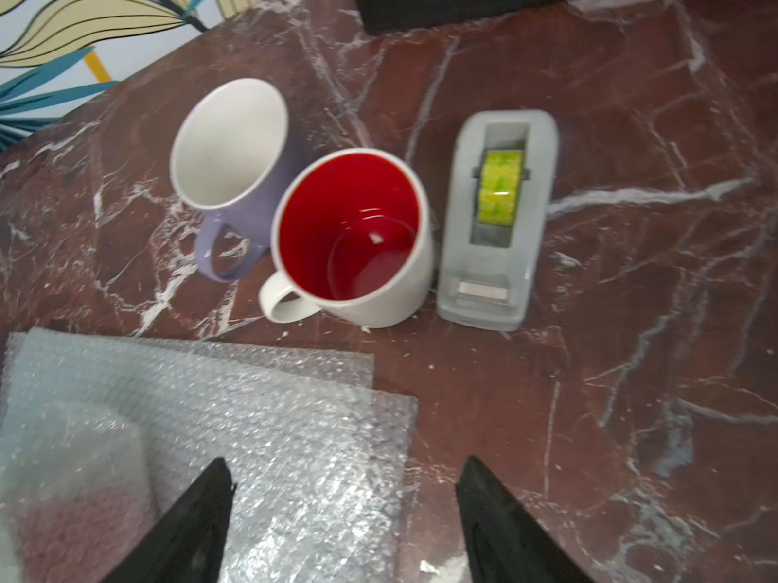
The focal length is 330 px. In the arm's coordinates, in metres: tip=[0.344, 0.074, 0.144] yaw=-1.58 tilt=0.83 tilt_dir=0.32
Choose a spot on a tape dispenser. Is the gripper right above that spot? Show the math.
Tape dispenser: at (497, 216)
Going straight down, the gripper lands at: (407, 435)
Error right in the image ≈ 0.061 m
Error up in the image ≈ 0.111 m
Image right, in the arm's axes = (cos(yaw), sin(yaw)) = (cos(-1.58), sin(-1.58)) = (-0.009, -1.000)
Image up, in the arm's axes = (-sin(yaw), cos(yaw)) = (1.000, -0.009)
Move = error right * image right + error up * image up = 0.061 * (-0.009, -1.000) + 0.111 * (1.000, -0.009) = (0.110, -0.062) m
Target = tip + move = (0.344, 0.074) + (0.110, -0.062) = (0.454, 0.012) m
Distance to move = sqrt(0.110^2 + (-0.062)^2) = 0.126 m
Lined up (within 0.02 m)? 0.126 >= 0.02, so no
